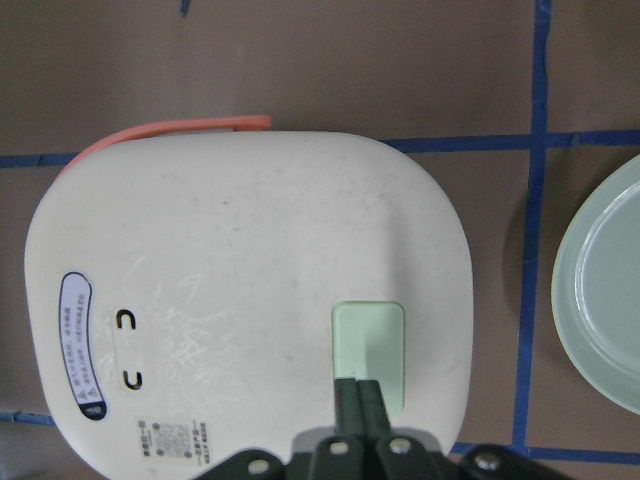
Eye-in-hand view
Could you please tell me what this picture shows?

It shows a close view from above of a rounded white appliance, possibly a rice cooker, with a pale green button on top and a pale green dish partly visible to its right.

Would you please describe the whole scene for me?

A rounded white appliance with a pale green button, a reddish strip along its far edge and a printed label sits on a brown surface marked with lines of blue tape. Part of a pale green dish is visible at the right edge. A black gripper reaches in from the bottom of the picture, in front of the appliance.

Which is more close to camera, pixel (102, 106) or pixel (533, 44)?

pixel (533, 44)

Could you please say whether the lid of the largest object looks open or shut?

The lid looks shut.

